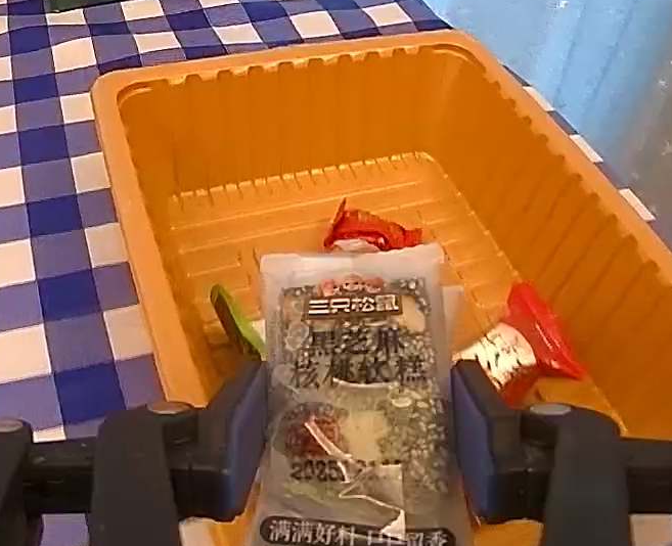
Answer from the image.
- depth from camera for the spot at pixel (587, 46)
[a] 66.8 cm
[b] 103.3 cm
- b
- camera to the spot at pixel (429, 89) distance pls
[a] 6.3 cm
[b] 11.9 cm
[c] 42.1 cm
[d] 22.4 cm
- c
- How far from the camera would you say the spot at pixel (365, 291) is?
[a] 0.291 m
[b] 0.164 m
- b
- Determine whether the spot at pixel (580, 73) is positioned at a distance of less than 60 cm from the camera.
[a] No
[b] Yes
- a
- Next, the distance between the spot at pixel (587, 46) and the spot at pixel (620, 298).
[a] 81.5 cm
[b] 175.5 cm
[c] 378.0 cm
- a
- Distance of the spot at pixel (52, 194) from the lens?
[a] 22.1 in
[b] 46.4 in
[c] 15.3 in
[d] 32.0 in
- c
